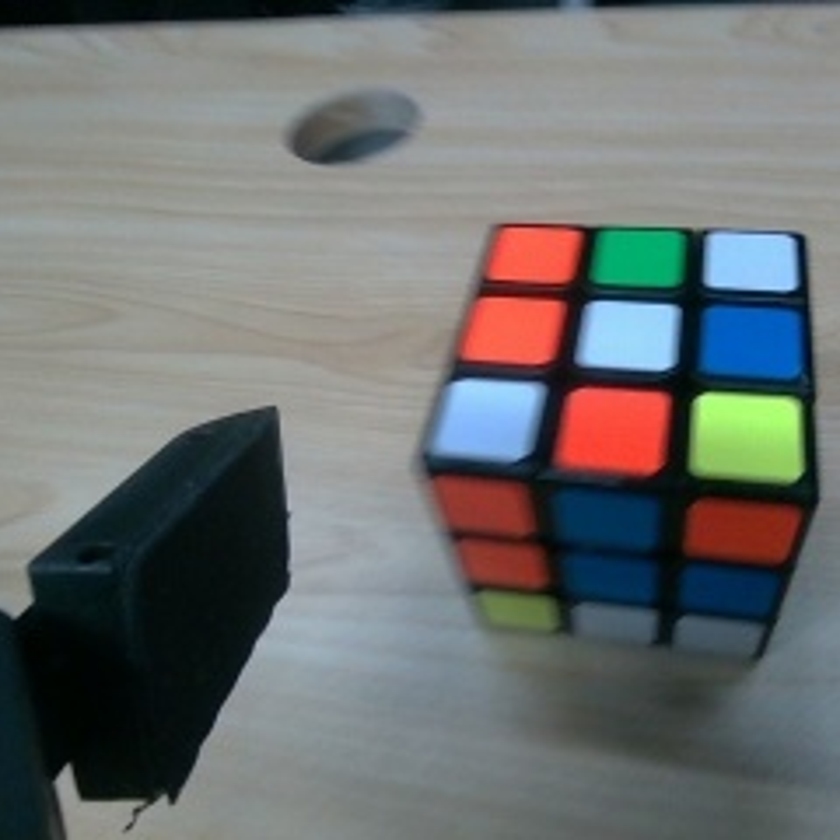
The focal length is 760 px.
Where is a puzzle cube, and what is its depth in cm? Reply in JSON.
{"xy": [621, 435], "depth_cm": 10.8}
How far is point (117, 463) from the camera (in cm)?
19.3
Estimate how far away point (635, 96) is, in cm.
26.6
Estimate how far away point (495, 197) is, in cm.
24.0
